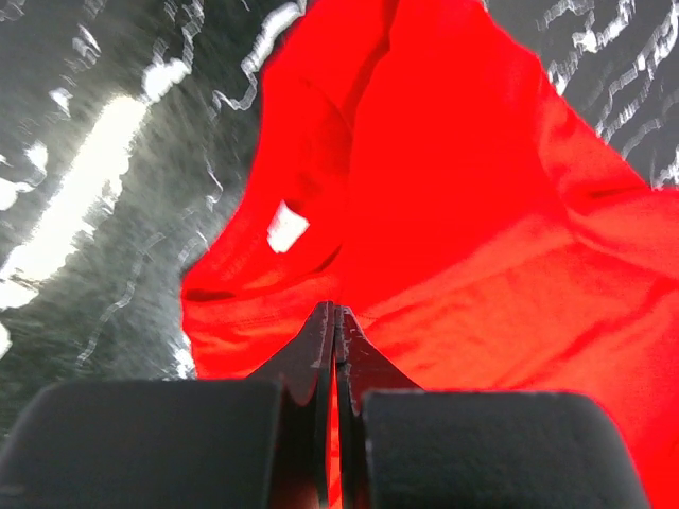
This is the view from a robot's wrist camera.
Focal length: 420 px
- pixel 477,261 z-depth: 30.6 cm
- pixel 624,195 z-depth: 34.1 cm
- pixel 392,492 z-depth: 3.0 cm
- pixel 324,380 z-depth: 8.1 cm
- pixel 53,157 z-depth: 22.8 cm
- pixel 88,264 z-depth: 25.2 cm
